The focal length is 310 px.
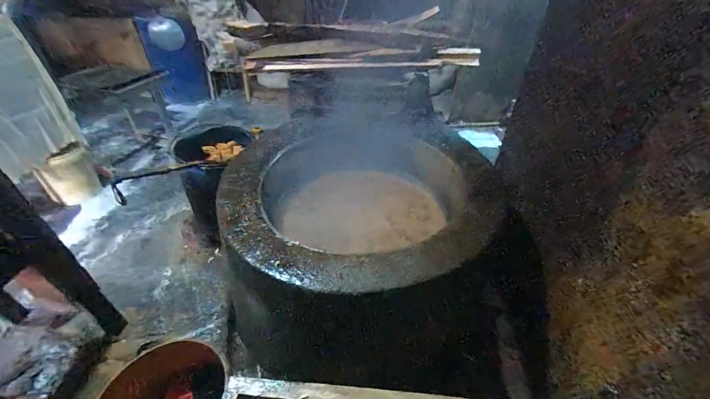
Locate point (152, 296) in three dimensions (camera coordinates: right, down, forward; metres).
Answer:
(-1.021, 0.489, 1.569)

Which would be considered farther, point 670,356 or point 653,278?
point 653,278

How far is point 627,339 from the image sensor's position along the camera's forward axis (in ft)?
2.342

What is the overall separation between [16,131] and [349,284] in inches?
98.74

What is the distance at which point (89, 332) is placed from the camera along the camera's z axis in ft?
4.706

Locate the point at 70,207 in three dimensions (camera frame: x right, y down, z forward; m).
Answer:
(-1.979, 0.052, 2.166)

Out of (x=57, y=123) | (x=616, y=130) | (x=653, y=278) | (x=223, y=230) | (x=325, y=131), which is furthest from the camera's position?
(x=57, y=123)

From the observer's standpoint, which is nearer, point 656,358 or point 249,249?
point 656,358

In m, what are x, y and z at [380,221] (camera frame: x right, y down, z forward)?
(0.110, 0.097, 1.369)

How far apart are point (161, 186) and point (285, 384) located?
6.814ft

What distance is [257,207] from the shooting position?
42.68 inches

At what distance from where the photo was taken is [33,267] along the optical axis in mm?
1559

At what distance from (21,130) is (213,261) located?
5.271 ft

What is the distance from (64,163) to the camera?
2.046 metres

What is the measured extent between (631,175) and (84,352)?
2.145 meters

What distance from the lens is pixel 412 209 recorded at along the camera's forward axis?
139.7 cm

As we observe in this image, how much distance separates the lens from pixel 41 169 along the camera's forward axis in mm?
2043

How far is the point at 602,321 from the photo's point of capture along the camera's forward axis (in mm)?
749

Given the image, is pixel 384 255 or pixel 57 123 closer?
pixel 384 255

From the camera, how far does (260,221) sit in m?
1.017

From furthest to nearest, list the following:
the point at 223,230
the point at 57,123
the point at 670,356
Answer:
the point at 57,123 → the point at 223,230 → the point at 670,356

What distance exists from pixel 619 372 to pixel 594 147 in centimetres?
55.3

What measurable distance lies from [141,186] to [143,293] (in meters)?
0.904
